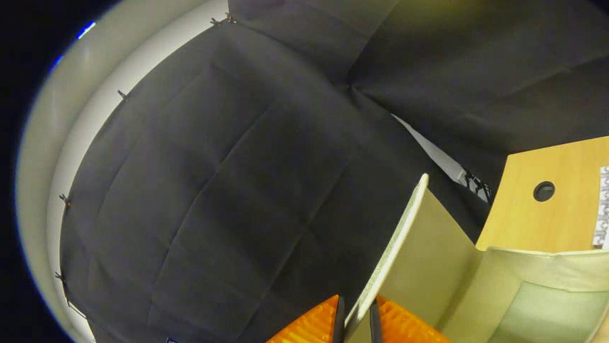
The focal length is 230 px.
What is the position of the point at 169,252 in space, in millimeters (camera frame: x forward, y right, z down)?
(692, -506, 296)

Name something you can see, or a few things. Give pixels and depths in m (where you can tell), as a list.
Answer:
- pale fabric storage box [554, 273]
- light wooden desk [536, 212]: 0.299 m

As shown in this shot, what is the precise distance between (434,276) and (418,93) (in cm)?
67.0

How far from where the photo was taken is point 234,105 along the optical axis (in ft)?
2.63

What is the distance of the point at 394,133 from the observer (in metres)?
0.79

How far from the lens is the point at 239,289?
0.68 m

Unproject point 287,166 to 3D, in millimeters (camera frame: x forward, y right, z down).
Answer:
(770, -57, -20)

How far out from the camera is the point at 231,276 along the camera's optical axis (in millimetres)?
687

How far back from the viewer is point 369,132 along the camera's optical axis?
0.79 meters

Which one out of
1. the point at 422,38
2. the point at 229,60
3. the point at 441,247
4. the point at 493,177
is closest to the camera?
the point at 441,247

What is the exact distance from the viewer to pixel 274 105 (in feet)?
2.64

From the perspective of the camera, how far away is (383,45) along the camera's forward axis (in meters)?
0.58

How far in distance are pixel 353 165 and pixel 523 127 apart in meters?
0.56

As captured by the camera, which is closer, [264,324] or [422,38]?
[422,38]

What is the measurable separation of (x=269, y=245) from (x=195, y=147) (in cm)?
46.4

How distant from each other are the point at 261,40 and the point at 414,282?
1.03 m

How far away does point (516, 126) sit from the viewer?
42.7cm

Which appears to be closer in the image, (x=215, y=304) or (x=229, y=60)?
(x=215, y=304)
